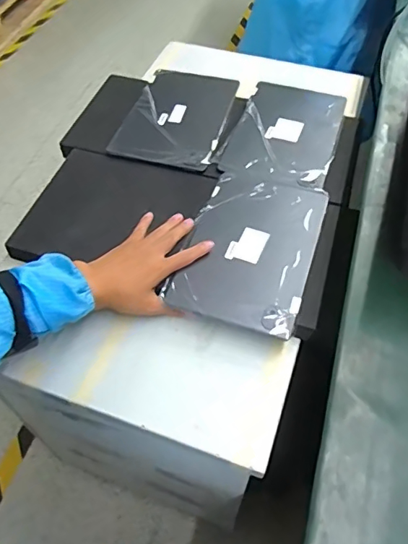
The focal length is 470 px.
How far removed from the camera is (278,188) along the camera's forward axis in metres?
0.713

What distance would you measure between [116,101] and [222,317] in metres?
0.466

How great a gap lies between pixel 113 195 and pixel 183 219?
0.114 m

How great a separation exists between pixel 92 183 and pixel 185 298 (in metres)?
0.254

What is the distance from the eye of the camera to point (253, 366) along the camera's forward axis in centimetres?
59.3

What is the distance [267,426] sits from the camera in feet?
1.812

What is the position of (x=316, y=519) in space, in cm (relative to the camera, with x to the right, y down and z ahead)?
(9.1, 19.9, 38.2)

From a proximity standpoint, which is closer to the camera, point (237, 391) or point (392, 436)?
point (392, 436)

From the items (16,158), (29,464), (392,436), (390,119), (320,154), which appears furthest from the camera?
(16,158)

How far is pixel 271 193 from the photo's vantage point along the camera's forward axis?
0.707 metres

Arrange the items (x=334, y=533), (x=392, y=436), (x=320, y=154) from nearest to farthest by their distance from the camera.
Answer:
1. (x=334, y=533)
2. (x=392, y=436)
3. (x=320, y=154)

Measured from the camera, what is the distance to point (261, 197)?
2.310 ft

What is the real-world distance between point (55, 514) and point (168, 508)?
24.0 centimetres

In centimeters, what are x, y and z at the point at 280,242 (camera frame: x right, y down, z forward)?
(10.6, -4.1, 65.2)

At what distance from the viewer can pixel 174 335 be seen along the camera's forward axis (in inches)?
24.02

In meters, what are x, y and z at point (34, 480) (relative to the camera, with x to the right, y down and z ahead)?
(-0.377, 0.464, 1.048)

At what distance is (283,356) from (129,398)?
199 millimetres

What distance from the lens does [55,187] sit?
72.8cm

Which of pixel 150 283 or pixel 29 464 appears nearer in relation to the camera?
pixel 150 283

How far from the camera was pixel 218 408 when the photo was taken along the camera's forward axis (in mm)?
567

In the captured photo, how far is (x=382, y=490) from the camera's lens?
39.4 cm

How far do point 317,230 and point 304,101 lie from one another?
299 mm

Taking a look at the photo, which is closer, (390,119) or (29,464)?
(390,119)
